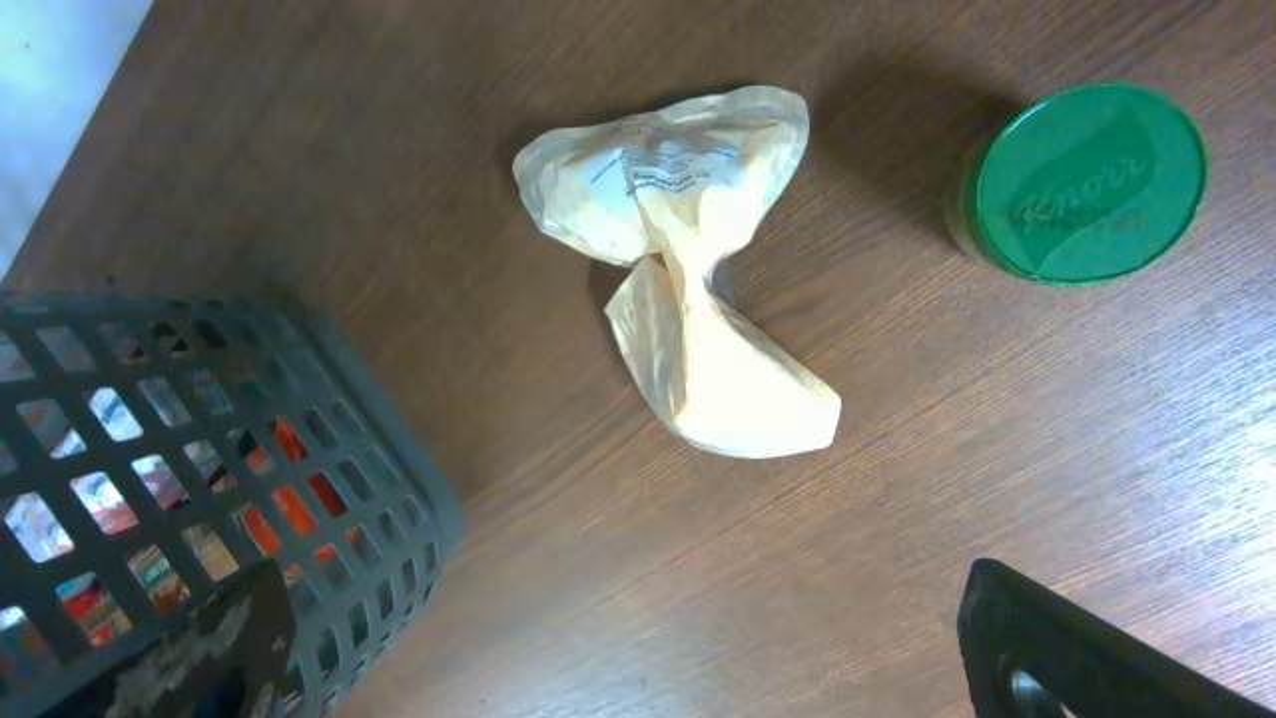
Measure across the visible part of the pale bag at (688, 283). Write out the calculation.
Actual size ~ 16.6 cm
Edge pixels: (654, 112), (722, 452)
Apparent size = sqrt((722 - 654)**2 + (452 - 112)**2) = 347 px
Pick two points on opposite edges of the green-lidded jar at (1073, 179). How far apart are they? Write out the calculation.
Actual size ~ 6.5 cm
Edge pixels: (1023, 113), (1141, 268)
Apparent size = sqrt((1141 - 1023)**2 + (268 - 113)**2) = 195 px
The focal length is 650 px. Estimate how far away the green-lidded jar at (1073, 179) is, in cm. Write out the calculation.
Distance from the camera = focal length * actual size / apparent size = 650 * 6.5 / 195 = 21.7 cm
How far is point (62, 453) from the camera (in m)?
0.249
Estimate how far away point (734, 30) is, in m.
0.316
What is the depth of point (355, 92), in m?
0.391
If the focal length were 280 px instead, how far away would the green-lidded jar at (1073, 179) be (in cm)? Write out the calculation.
Distance from the camera = focal length * actual size / apparent size = 280 * 6.5 / 195 = 9.3 cm
